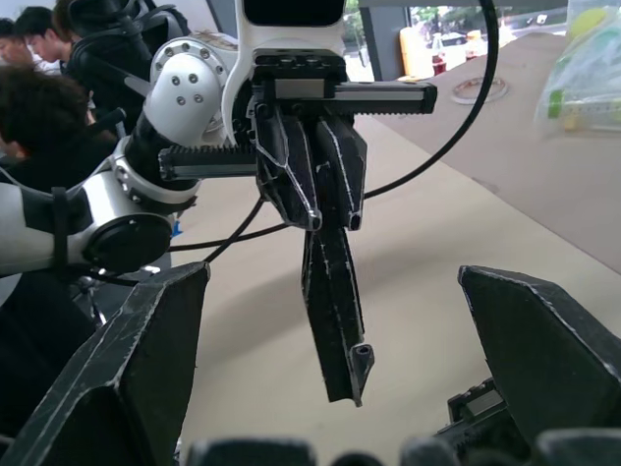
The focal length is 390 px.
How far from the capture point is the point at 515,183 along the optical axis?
0.428 m

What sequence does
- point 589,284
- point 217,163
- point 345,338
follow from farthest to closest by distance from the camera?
point 589,284
point 217,163
point 345,338

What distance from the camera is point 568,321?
67 mm

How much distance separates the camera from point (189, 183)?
29.0 cm

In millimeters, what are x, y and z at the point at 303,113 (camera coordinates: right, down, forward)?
(-3, -46, 148)

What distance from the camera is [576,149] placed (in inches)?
17.22

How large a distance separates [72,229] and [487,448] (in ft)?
1.007

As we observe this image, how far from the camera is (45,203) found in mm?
279

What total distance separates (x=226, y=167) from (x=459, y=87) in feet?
2.044

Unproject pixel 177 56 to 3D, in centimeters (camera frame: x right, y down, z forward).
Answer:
(-8.1, -10.8, 23.2)

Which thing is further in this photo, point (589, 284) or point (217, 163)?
point (589, 284)

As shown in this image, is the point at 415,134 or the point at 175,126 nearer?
the point at 175,126

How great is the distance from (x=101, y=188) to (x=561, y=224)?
0.404 m

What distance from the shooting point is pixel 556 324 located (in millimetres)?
68

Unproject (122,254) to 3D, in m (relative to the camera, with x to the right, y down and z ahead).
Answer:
(-0.144, 0.016, 0.291)

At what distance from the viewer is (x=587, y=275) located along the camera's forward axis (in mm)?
312

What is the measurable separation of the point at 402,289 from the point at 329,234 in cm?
26.6

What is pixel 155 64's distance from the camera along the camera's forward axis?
243 millimetres

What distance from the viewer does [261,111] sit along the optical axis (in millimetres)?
145

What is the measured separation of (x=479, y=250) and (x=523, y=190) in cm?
10.5

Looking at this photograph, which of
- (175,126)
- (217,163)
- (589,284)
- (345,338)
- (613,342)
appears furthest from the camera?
(589,284)

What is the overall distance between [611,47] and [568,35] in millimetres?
188

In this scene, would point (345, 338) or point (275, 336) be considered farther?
point (275, 336)
